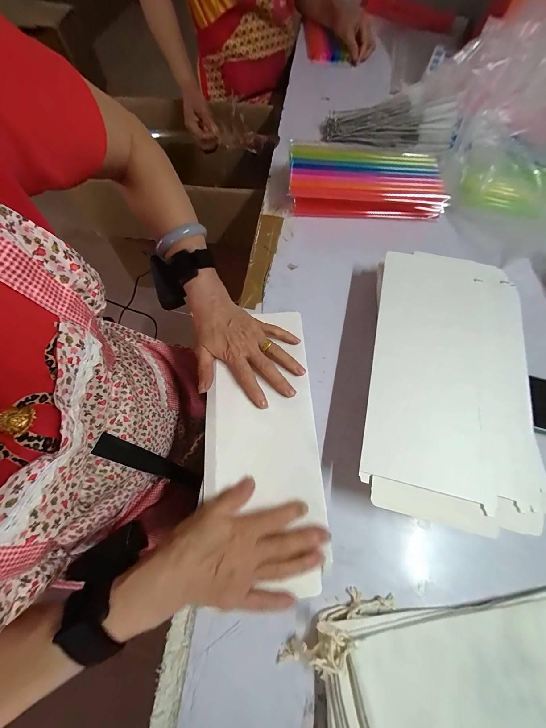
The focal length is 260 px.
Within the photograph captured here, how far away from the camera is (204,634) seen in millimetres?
254

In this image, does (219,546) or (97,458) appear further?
(97,458)

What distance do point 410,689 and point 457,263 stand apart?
48.5cm

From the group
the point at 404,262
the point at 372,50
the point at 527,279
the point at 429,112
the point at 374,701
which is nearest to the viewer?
the point at 374,701

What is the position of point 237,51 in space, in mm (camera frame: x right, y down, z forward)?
(-89, -787, 662)

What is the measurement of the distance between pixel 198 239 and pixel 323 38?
0.861 meters

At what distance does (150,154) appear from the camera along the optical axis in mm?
294

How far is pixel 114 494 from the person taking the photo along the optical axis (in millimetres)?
322

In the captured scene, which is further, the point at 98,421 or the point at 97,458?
the point at 97,458

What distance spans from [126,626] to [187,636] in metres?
0.067

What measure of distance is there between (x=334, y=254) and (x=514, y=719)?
54.8cm

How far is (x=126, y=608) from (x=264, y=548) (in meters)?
0.123

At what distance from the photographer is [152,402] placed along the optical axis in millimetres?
367

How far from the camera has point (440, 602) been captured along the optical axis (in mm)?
273

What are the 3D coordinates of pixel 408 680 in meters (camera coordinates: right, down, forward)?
(0.122, 0.285, 0.237)

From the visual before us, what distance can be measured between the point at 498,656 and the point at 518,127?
0.804 meters

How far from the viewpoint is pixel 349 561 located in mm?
285

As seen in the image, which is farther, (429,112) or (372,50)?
(372,50)

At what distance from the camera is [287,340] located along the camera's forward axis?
36.9 cm

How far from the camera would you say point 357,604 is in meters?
0.266

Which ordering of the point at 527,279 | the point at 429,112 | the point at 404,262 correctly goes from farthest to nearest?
the point at 429,112, the point at 527,279, the point at 404,262

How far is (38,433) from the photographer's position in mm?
192

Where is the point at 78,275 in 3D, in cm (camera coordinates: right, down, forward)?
(-15.3, -6.9, 20.8)
